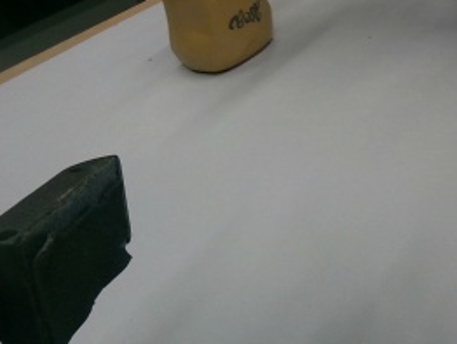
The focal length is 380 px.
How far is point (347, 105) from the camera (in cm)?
23.5
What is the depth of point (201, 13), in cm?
26.3
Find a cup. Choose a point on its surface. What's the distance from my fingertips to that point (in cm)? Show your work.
Where the fingertips would meet: at (304, 197), depth ≈ 11.2 cm
Cup: at (217, 23), depth ≈ 26.7 cm
Forward = object depth - fingertip depth = 26.7 - 11.2 = 15.5 cm
Right of the fingertips ≈ -4.8 cm
Down from the fingertips ≈ -12.0 cm
Distance = √(forward² + right² + down²) = √(15.5² + (-4.8)² + (-12.0)²) = 20.2 cm
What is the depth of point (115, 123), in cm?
27.0
